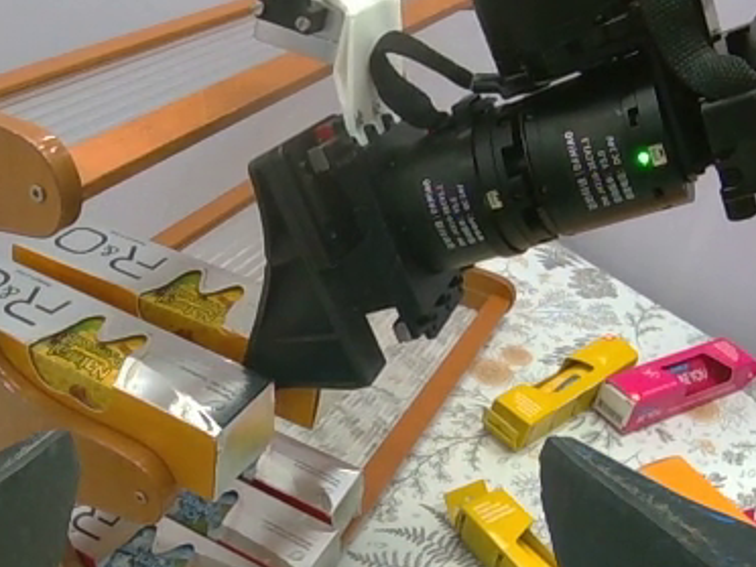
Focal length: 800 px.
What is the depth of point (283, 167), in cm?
29.8
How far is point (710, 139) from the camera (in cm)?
24.5
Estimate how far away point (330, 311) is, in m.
0.323
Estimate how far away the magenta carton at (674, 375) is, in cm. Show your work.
Actual size ≈ 4.8 cm
Edges: (667, 356), (688, 409)
Size in pixels = √((688 − 667)² + (409 − 356)²) = 57 px
Distance from the camera = focal length × actual size / size in pixels = 800 × 4.8 / 57 = 67.4 cm
